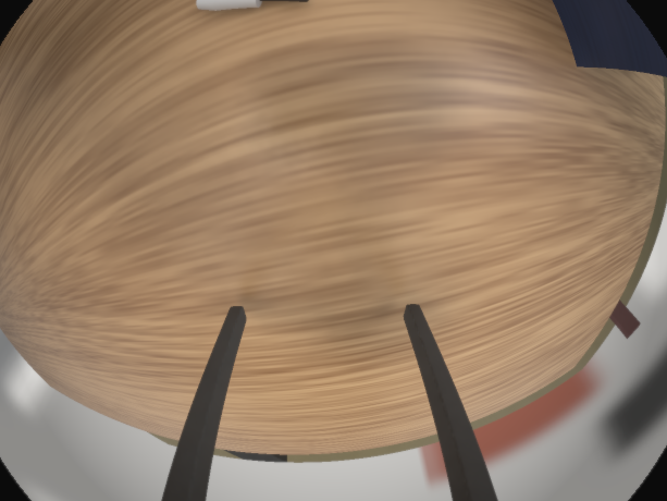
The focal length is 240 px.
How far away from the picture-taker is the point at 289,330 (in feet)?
0.436

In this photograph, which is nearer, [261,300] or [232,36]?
[232,36]

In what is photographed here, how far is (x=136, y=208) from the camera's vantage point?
0.296 feet

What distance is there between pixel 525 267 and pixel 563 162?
70 mm

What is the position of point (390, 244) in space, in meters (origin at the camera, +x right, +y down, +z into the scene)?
(0.026, -0.003, 0.108)

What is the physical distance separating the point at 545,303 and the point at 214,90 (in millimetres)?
256

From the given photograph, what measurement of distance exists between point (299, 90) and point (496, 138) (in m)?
0.086

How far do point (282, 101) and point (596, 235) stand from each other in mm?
242

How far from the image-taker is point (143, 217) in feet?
0.304

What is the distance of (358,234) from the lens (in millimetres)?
105

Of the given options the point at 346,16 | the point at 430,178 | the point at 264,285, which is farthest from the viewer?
the point at 264,285

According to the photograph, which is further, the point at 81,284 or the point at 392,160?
the point at 81,284

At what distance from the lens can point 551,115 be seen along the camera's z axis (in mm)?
74

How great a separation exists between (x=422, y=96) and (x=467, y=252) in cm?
7.8

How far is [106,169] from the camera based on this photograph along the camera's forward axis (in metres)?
0.078

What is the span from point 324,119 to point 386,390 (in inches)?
7.90

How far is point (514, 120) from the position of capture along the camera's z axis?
0.257 feet

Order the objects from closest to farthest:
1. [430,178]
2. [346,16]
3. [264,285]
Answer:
1. [346,16]
2. [430,178]
3. [264,285]

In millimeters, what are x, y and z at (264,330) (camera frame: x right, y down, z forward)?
(-40, 47, 133)

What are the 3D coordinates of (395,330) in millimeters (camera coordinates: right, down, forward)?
(38, 48, 138)

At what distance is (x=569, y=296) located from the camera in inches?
5.72

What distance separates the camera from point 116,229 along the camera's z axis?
94 mm

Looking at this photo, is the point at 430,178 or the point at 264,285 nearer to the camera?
the point at 430,178
